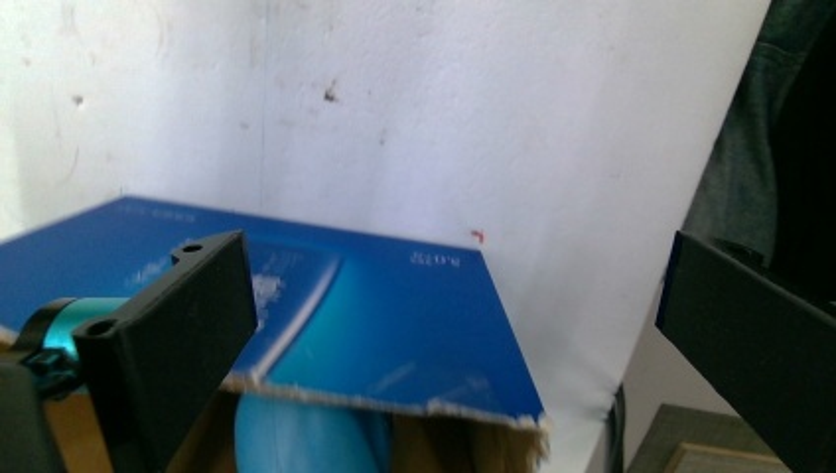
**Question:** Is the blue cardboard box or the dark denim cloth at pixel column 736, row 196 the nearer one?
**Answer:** the blue cardboard box

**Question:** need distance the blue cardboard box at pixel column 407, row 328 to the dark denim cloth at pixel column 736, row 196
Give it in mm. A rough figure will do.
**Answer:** 349 millimetres

